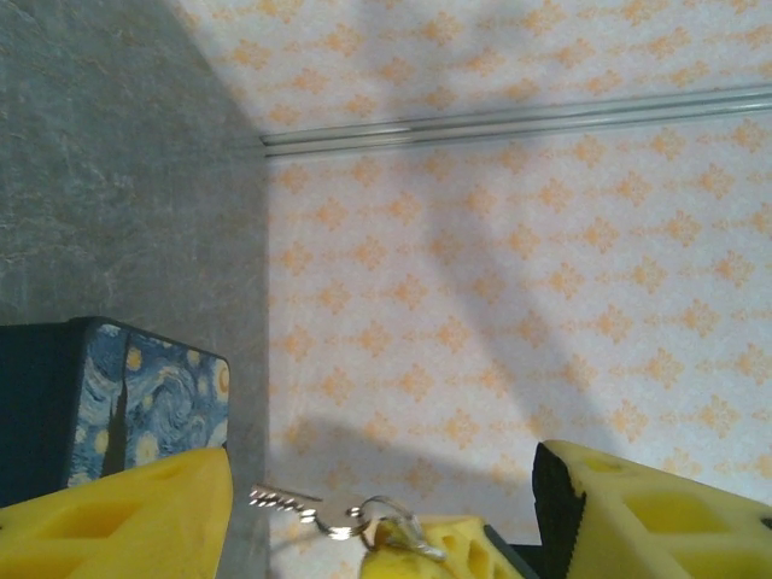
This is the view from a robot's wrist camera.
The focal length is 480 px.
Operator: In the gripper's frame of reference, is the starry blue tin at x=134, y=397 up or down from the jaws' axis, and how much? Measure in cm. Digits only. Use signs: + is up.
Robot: -9.5
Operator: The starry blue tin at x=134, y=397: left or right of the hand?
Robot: left
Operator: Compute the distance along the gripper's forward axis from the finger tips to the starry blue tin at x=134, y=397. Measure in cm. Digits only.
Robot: 13.8
